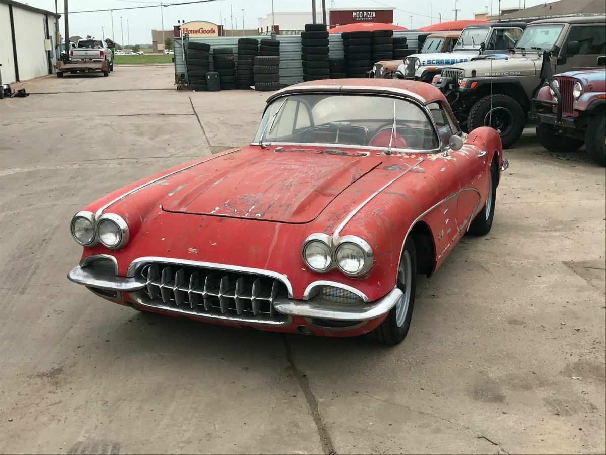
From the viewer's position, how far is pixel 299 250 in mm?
3051

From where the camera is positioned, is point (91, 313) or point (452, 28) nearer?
point (91, 313)

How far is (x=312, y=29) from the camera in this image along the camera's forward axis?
68.1 feet

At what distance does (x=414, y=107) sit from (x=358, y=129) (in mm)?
423

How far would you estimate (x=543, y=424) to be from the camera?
2.71 meters

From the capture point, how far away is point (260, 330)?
11.7ft

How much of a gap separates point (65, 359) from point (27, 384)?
296 millimetres

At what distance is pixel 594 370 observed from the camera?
10.3ft

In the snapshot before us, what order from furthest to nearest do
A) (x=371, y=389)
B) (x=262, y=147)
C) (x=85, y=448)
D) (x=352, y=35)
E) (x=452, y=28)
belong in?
(x=452, y=28) → (x=352, y=35) → (x=262, y=147) → (x=371, y=389) → (x=85, y=448)

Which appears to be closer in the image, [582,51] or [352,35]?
[582,51]

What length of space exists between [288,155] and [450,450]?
2315mm

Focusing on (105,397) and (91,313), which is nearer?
(105,397)

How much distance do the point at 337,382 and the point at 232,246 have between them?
0.86 metres

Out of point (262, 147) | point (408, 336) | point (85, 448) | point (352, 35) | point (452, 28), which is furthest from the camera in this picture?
point (452, 28)

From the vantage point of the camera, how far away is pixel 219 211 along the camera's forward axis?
3.35 metres

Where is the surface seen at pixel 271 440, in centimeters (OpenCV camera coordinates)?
(-13, 90, 266)

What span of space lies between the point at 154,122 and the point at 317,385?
34.7 ft

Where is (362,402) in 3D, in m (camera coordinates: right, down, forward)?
(0.28, 0.82, 2.96)

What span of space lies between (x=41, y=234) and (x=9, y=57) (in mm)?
19301

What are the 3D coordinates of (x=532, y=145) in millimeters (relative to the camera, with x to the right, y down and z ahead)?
(3625, -1288, 9953)

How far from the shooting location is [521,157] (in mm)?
8836

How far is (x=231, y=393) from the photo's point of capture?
3.03 m

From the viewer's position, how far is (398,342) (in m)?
3.49
